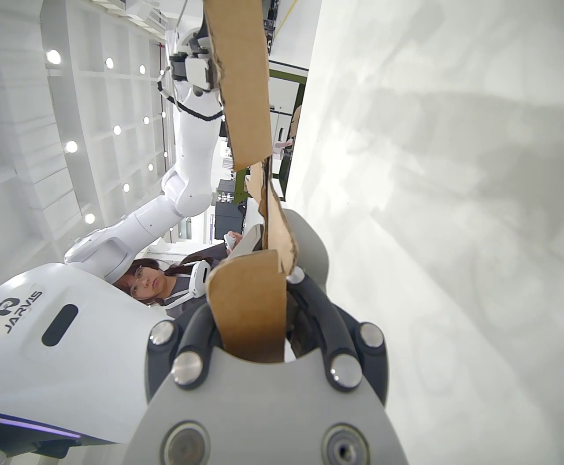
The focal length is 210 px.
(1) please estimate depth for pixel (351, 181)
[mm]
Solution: about 350mm
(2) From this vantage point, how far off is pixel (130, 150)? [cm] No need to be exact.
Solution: about 549cm
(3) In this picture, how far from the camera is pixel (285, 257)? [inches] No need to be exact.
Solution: about 3in
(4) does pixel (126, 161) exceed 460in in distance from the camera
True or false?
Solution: false
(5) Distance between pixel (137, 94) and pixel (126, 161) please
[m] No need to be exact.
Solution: about 1.85m
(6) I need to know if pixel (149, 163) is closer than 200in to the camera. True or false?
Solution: false
